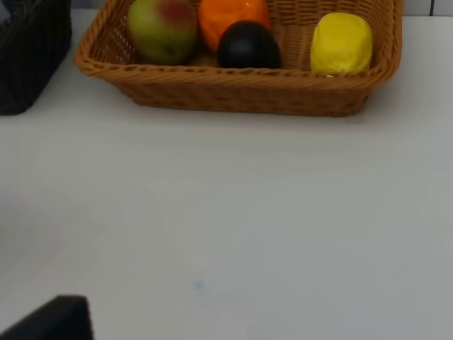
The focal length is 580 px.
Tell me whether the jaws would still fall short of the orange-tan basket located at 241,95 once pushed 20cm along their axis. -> Yes
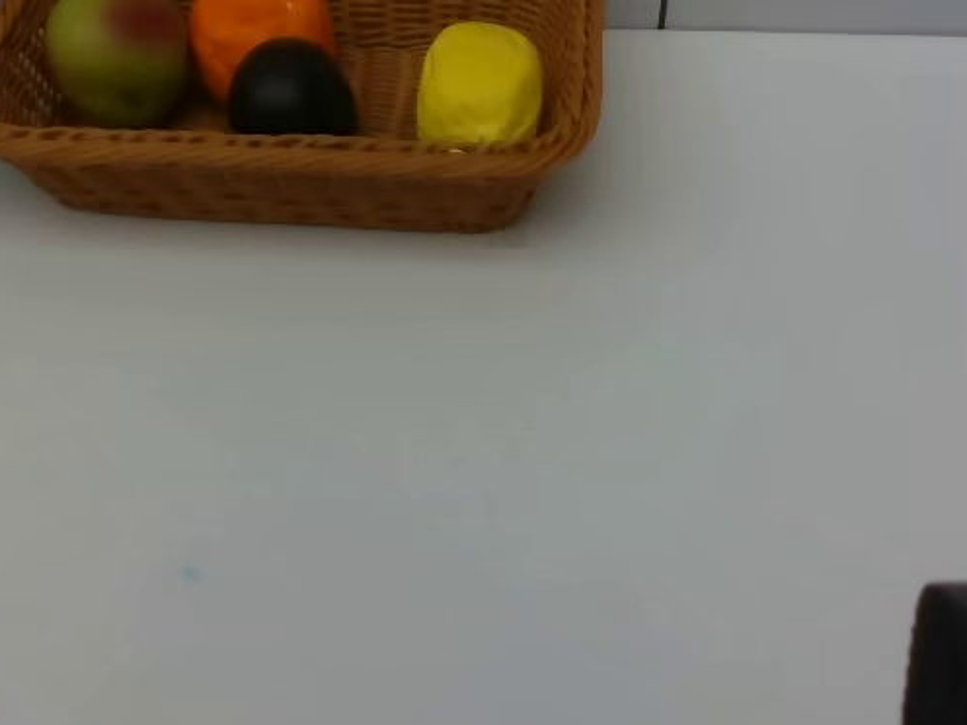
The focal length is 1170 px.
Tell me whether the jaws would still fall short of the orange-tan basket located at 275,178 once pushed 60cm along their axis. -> No
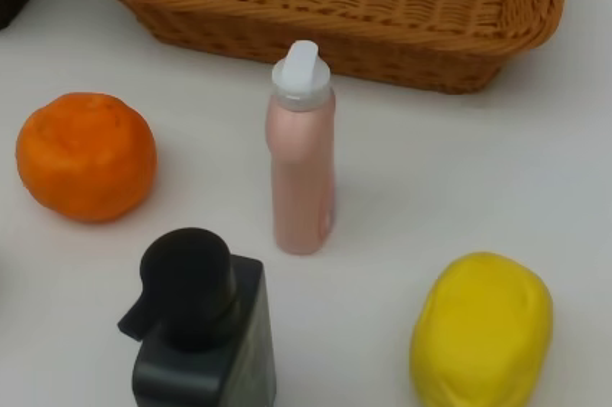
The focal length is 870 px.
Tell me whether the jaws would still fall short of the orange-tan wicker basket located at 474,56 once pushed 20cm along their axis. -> Yes
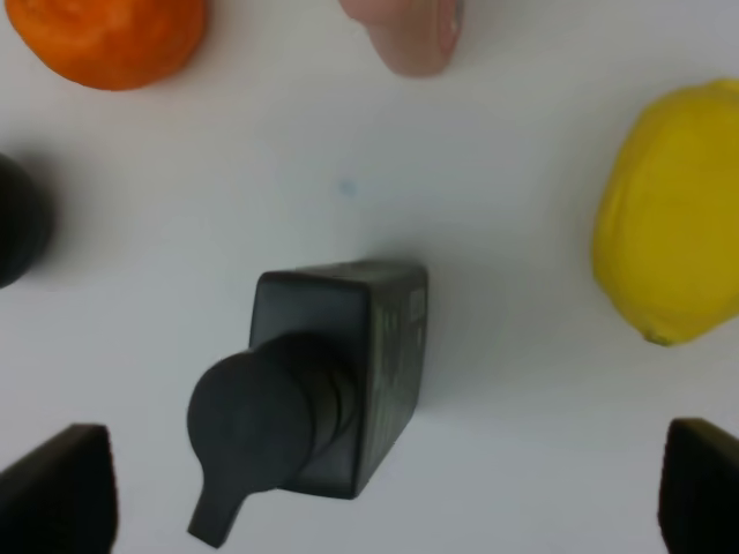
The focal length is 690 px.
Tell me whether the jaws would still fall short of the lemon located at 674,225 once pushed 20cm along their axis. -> No
